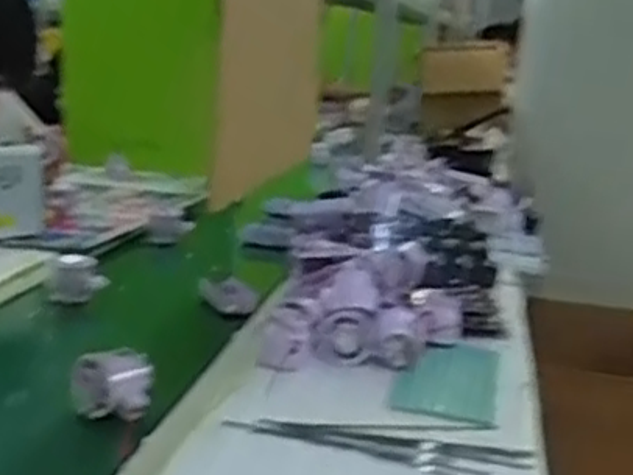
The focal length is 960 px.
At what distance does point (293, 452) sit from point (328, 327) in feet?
0.88

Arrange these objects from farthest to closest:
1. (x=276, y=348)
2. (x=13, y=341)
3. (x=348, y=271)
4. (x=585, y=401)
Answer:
(x=585, y=401)
(x=13, y=341)
(x=348, y=271)
(x=276, y=348)

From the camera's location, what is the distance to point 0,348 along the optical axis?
1.25 meters

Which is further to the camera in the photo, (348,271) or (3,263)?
(3,263)

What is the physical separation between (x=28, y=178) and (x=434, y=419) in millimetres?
807

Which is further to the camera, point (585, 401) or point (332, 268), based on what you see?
point (585, 401)

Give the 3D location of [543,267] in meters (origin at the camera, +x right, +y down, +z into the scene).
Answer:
(0.385, 0.051, 1.657)

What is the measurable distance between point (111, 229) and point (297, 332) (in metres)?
0.68

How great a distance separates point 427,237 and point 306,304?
29.2 cm

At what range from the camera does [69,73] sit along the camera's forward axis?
2.31m

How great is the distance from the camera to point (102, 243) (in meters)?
1.53

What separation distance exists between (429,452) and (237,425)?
16.9cm

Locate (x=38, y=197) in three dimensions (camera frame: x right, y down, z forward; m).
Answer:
(-0.429, -0.063, 1.457)

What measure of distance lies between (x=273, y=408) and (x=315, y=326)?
0.584 feet

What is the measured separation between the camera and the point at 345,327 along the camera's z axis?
1.04 meters

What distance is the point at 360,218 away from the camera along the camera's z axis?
1.34 m

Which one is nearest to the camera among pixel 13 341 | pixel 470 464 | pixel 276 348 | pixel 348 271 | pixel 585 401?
pixel 470 464

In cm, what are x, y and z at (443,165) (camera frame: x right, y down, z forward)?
(25.9, -14.6, 198.6)

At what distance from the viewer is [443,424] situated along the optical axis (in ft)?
2.93

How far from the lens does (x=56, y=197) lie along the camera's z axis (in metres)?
1.62

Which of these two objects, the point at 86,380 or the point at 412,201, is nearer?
the point at 86,380

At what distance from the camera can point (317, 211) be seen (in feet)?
4.70

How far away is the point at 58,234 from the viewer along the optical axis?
60.29 inches
